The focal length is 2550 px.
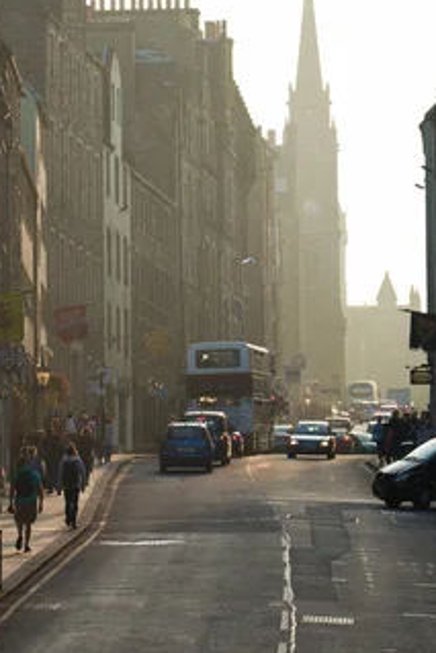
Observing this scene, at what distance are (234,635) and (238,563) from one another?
1119cm

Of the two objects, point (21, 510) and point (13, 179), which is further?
point (13, 179)

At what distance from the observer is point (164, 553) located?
48.8 meters

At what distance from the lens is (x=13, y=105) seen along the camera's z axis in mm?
79787

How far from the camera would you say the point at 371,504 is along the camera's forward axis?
65.0 meters

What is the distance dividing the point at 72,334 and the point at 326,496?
14.4 meters

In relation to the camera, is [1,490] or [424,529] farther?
[1,490]

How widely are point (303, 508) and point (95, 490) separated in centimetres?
891

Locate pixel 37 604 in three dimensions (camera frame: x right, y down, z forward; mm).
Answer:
(-2808, 4339, 39832)

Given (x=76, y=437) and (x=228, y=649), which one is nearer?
(x=228, y=649)

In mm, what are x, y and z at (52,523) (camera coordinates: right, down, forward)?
(-3783, 4484, 58307)

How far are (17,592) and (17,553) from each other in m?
6.90

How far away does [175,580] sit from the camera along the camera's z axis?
143ft

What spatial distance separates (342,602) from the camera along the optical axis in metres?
40.8

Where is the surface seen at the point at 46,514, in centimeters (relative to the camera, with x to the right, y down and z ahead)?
(-411, 451, 6115)

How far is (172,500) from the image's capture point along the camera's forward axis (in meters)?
64.3

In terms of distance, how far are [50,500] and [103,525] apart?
10462mm

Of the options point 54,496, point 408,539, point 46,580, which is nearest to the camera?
point 46,580

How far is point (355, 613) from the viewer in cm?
3940

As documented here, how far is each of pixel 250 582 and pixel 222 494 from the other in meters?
23.1

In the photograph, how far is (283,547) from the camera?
50495mm

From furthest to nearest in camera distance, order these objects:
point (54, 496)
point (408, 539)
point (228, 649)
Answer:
point (54, 496), point (408, 539), point (228, 649)

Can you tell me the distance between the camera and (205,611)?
127 ft
